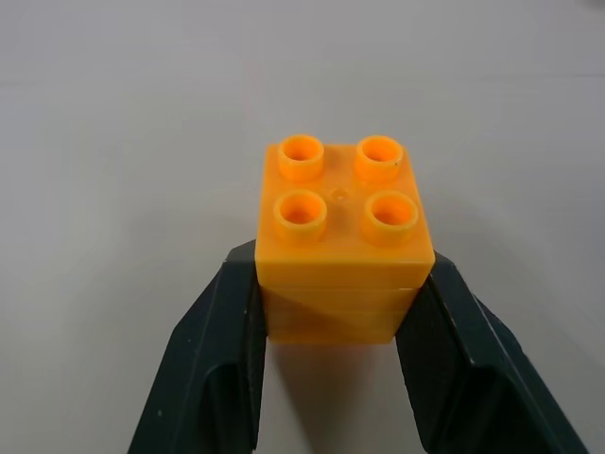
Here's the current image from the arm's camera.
The actual distance between the orange cube near (342, 248) and the spot at pixel (441, 387) is close to 30 mm.
A string stretched from the spot at pixel (312, 193) to the spot at pixel (259, 235) would measure 13 mm.
From the lens, the orange cube near (342, 248) is about 69 mm away.
